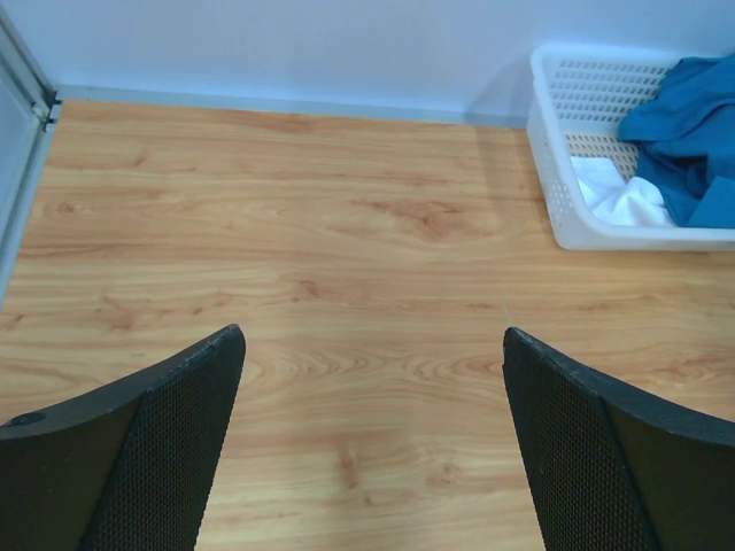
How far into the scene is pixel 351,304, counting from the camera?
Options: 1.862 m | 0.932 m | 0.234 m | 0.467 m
0.467 m

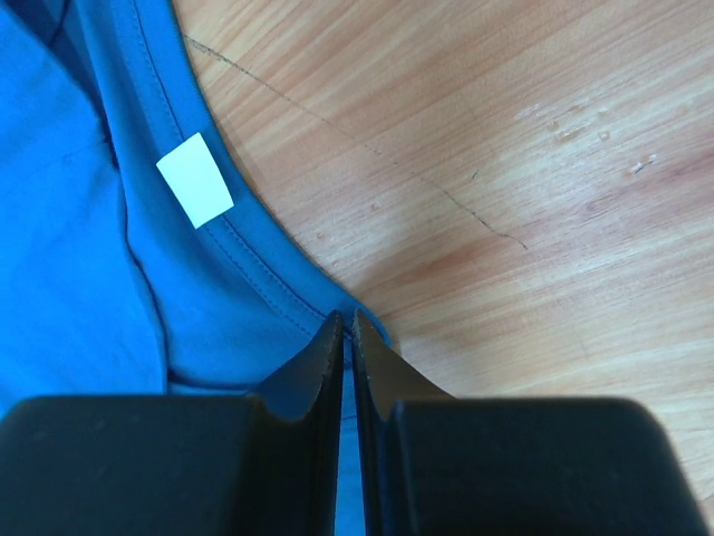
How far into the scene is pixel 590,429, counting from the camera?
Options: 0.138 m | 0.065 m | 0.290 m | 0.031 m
0.031 m

